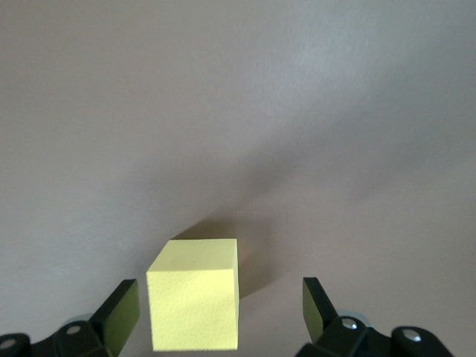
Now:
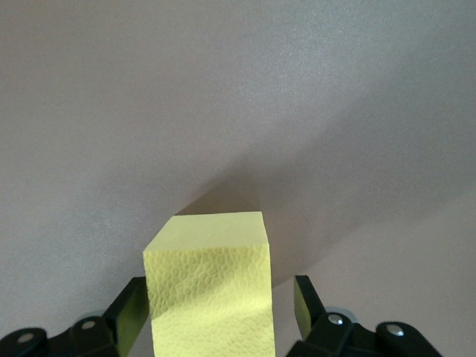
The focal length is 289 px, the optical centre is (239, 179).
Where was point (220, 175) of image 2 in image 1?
[206, 209]
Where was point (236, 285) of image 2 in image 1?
[211, 298]
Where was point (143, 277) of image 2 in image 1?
[145, 290]
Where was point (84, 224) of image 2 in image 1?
[100, 245]
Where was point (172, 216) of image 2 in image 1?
[169, 240]
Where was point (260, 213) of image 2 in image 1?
[235, 240]
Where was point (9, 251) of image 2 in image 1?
[41, 265]
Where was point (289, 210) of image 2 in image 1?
[261, 237]
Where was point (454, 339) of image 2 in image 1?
hidden
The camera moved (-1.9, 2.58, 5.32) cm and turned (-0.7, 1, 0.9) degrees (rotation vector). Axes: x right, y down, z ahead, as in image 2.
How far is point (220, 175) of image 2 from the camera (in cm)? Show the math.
Match in image 1: (206, 209)
Lens distortion: small
Without the rotation = (206, 209) rotated by (0.7, -1, -0.9) degrees = (201, 206)
Disparity in y = 206 - 175 = 31 px
Pixels from centre = 206 - 179 = 27 px
Depth = (focal length * move down - pixels from centre * move ahead) / disparity = (289 * 2.58 - 27 * 5.32) / 31 = (745.62 - 143.64) / 31 = 601.98 / 31 = 19.4 cm
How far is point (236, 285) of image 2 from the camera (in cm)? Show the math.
Match in image 1: (211, 298)
Lens distortion: small
Without the rotation = (211, 298) rotated by (0.7, -1, -0.9) degrees = (208, 295)
Disparity in x = 208 - 236 = -28 px
Pixels from centre = 208 - 239 = -31 px
Depth = (focal length * move right - pixels from centre * move ahead) / disparity = (289 * (-1.9) - (-31) * 5.32) / (-28) = (-549.1 - (-164.92)) / (-28) = -384.18 / (-28) = 13.7 cm
